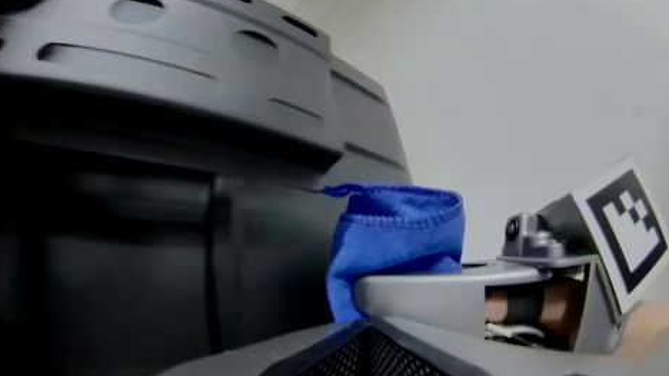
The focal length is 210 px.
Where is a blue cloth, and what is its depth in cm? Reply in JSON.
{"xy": [393, 229], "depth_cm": 11.8}
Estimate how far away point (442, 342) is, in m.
0.08
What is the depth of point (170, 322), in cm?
9.7
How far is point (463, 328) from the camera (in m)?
0.09
